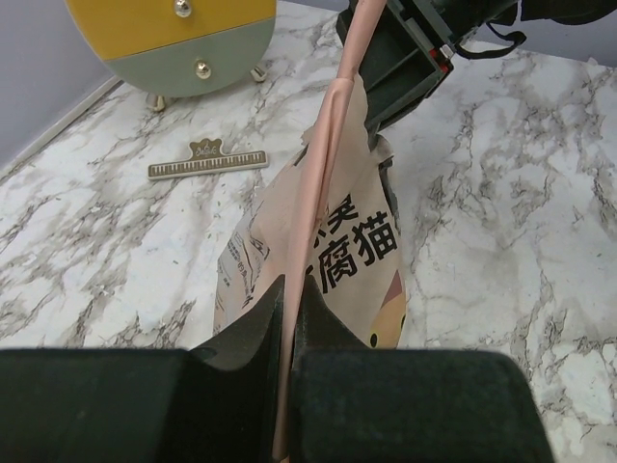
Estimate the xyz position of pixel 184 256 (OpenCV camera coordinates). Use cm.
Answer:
(-13.6, 2.1, 40.3)

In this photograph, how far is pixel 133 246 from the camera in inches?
16.32

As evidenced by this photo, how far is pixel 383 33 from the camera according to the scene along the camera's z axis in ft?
0.91

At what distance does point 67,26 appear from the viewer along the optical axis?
52.0 centimetres

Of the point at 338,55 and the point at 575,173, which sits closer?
the point at 575,173

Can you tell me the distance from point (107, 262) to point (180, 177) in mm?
131

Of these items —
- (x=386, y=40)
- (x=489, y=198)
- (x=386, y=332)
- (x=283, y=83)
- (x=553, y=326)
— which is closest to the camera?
(x=386, y=332)

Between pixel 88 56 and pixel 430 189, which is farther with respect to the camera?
pixel 88 56

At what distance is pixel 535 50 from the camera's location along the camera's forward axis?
1.923ft

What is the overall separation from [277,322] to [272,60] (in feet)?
1.90

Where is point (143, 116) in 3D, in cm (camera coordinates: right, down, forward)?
(-24.1, -17.2, 53.6)

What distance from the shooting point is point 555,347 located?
0.33 meters

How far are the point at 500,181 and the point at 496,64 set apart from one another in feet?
0.76

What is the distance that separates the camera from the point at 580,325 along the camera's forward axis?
0.34 metres

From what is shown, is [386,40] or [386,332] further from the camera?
[386,40]

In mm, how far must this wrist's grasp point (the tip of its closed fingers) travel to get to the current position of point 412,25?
225

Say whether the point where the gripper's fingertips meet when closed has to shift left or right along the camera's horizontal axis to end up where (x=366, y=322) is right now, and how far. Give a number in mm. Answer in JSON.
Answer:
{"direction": "right", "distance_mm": 39}

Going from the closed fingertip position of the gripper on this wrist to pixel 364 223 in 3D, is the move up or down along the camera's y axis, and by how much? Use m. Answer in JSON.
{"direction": "up", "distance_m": 0.026}

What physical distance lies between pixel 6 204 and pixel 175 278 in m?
0.26

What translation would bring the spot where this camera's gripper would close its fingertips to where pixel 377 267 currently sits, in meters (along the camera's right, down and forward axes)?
(0.045, -0.001, 0.069)

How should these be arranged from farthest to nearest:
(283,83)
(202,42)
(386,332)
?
(283,83) > (202,42) > (386,332)

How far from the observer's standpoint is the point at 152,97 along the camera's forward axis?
52.7 centimetres

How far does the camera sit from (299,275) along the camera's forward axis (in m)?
0.12

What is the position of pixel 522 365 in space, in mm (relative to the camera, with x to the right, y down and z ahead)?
(181, 110, 322)

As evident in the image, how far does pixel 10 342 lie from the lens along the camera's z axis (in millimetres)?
362

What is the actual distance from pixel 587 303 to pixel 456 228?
13.6 centimetres

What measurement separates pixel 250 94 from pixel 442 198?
0.31m
